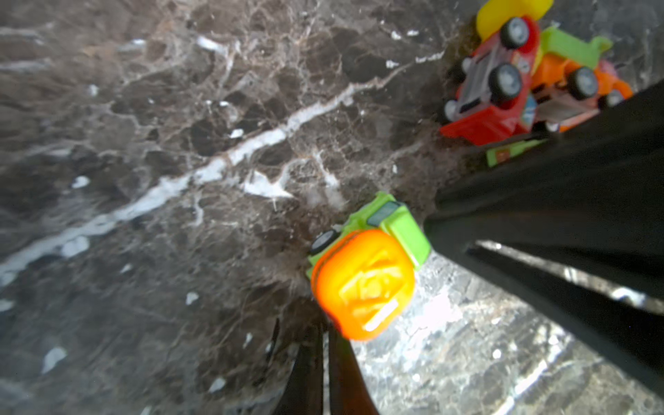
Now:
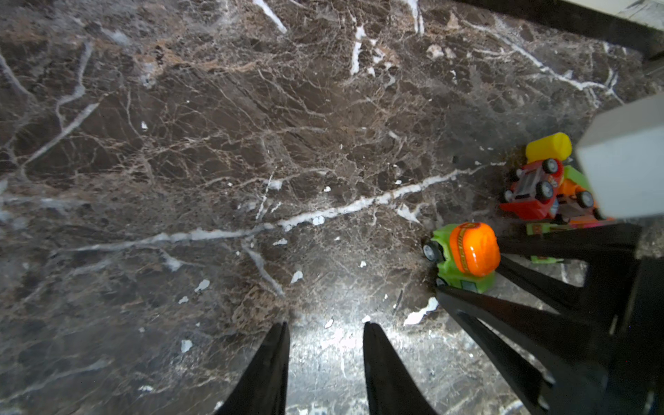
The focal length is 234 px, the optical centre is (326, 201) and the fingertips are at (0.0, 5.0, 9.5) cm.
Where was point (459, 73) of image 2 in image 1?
out of view
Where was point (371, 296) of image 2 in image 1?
[220, 346]
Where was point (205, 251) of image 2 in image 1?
out of view
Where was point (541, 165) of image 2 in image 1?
[499, 37]
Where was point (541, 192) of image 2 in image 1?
[499, 87]
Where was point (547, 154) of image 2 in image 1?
[509, 12]
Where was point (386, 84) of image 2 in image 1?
out of view
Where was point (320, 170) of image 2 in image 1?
[54, 148]
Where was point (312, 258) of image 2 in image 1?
[79, 318]
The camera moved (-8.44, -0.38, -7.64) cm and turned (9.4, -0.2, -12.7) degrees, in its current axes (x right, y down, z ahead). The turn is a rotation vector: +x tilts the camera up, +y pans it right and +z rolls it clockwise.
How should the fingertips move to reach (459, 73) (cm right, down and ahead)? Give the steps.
In image 1: out of view, so can't triangulate
Depth by eye ≈ 19.9 cm
Right of the camera ≈ 11.4 cm
Down from the camera ≈ -10.2 cm
From the fingertips = (right, down, depth) − fingertips = (11.4, -10.2, 19.9) − (0.0, 5.0, 9.5) = (11.4, -15.2, 10.4) cm
Between the fingers? no
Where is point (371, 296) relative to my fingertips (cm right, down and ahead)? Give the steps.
In image 1: (220, 346)
Lens distortion: small
Without the rotation = (220, 346) rotated by (-9.4, 0.2, 12.7) degrees = (171, 373)
Disparity in x = 171 − 371 = -200 px
Pixels from centre = 171 − 326 = -155 px
Depth = (focal length × move right − pixels from centre × move ahead) ÷ disparity = (234 × (-8.44) − (-155) × (-7.64)) ÷ (-200) = (-1974.96 − 1184.2) ÷ (-200) = -3159.16 ÷ (-200) = 15.8 cm
Right of the camera ≈ 3.1 cm
Down from the camera ≈ 6.0 cm
From the fingertips = (right, down, depth) − fingertips = (3.1, 6.0, 15.8) − (0.0, 5.0, 9.5) = (3.1, 1.0, 6.3) cm
Between the fingers? no
